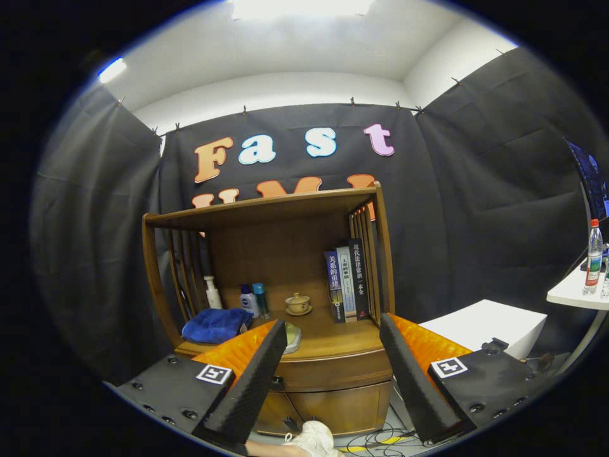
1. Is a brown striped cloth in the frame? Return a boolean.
False
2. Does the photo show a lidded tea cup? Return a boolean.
True
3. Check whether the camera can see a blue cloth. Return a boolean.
True
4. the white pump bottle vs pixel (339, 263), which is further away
The white pump bottle.
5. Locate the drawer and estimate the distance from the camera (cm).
(333, 373), 36.5 cm
